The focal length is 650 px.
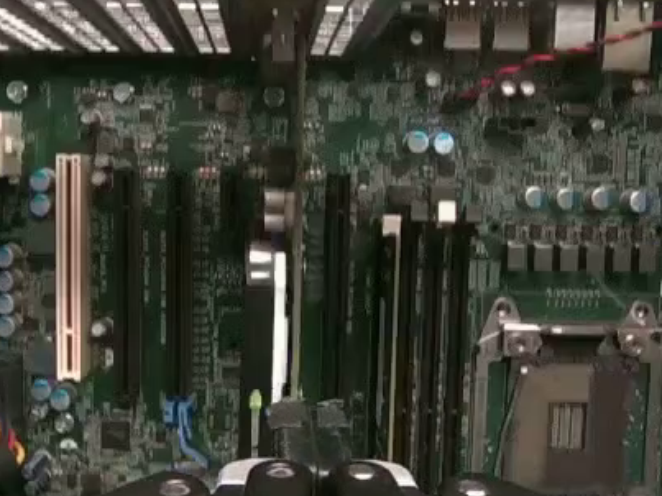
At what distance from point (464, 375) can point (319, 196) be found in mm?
91

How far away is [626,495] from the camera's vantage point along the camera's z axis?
0.905 feet

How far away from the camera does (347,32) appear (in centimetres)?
20.2

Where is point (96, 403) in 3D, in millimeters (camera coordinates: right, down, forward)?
(-94, 62, 253)

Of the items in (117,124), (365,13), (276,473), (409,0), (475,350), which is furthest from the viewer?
(475,350)

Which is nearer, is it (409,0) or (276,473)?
(276,473)

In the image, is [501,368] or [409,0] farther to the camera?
[501,368]

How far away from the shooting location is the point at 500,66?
0.822ft

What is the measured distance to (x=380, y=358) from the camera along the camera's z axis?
258 millimetres

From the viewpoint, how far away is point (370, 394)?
10.26 inches

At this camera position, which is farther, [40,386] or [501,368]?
[501,368]

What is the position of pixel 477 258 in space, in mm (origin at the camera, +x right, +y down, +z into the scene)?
(57, 4, 262)

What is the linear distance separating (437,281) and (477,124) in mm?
64

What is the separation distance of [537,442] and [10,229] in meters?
0.227

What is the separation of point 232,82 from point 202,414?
13.2cm

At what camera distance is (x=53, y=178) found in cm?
23.8

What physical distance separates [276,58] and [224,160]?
78 mm

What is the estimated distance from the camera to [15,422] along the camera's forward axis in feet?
0.783

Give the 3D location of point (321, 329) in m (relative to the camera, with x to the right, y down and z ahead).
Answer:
(-0.004, 0.032, 0.256)

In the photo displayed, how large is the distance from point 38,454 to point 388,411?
5.56 inches

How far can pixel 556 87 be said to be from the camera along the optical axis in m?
0.257

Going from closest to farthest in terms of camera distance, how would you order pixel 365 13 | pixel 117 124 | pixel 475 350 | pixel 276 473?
pixel 276 473 → pixel 365 13 → pixel 117 124 → pixel 475 350

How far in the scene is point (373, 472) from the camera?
0.115 metres
